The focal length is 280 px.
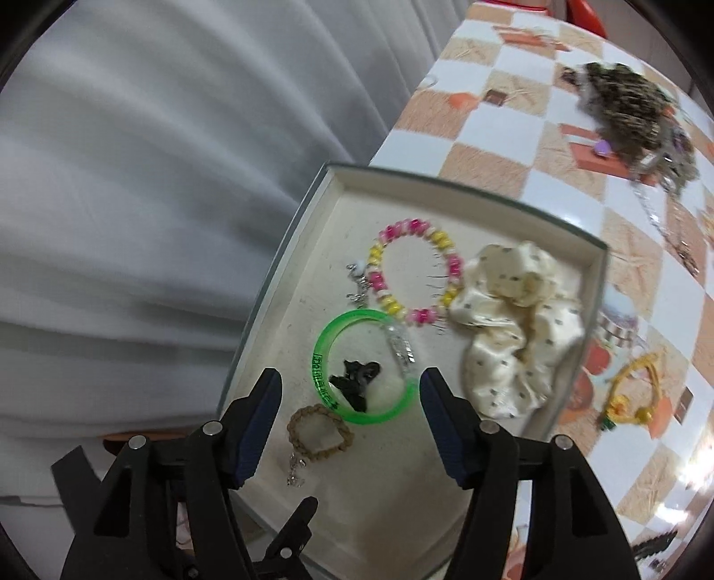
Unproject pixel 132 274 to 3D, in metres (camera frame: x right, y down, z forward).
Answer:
(-0.288, -0.041, 0.280)

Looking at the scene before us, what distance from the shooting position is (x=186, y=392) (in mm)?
530

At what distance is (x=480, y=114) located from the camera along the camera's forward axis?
0.590 feet

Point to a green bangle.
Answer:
(324,353)

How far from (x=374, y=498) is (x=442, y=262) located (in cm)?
17.6

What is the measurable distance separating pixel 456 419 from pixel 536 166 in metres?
0.197

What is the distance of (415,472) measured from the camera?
0.517 feet

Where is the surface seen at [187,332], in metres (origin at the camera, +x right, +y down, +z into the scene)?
(-0.309, 0.052, 0.458)

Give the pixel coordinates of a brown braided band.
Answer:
(319, 431)

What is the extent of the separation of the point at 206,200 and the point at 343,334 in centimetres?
33.8

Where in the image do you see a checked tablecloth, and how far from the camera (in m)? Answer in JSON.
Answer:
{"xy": [513, 125], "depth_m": 0.165}

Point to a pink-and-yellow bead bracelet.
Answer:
[413,272]

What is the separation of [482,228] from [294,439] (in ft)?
0.695

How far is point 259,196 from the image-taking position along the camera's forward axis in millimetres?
418

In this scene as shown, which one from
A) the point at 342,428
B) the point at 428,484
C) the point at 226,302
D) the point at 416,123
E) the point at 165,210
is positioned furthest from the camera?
the point at 226,302

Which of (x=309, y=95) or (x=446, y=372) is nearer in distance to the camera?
(x=446, y=372)

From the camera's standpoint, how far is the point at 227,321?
516 millimetres

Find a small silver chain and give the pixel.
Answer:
(293, 468)

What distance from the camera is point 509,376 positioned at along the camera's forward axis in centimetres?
12.7

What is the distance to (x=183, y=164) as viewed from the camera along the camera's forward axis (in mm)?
295

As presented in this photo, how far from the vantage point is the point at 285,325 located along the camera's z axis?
226 mm

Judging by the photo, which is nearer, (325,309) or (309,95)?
(325,309)

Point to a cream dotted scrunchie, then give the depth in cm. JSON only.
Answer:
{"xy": [513, 326], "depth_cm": 13.1}
